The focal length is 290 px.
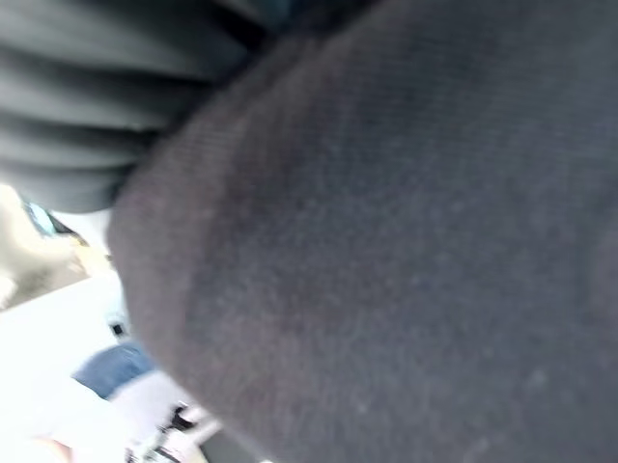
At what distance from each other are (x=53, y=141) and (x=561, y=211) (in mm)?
87

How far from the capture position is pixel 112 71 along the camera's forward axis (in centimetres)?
4.9

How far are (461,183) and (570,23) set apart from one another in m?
0.025

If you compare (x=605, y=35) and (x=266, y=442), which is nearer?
(x=605, y=35)

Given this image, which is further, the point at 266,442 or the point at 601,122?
the point at 266,442

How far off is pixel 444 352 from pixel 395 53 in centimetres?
4.7

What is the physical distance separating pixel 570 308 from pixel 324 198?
0.127 feet

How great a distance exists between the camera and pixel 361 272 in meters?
0.049

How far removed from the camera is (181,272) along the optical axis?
0.063 meters

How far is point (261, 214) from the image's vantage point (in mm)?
54

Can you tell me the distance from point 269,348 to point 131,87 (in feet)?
0.176

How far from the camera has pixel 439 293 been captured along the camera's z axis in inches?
1.78

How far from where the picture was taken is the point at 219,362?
6.1 centimetres

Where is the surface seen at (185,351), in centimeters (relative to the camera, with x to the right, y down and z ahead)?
(-2.6, 2.4, 6.5)

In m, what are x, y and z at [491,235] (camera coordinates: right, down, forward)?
(0.028, -0.001, 0.043)

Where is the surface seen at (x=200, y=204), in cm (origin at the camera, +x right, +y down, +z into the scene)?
(-2.1, -0.8, 5.9)

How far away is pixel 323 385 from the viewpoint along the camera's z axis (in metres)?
0.051

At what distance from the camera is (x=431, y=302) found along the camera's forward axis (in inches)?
1.79

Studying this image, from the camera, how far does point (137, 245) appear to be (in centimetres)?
6.9

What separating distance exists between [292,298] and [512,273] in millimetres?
34
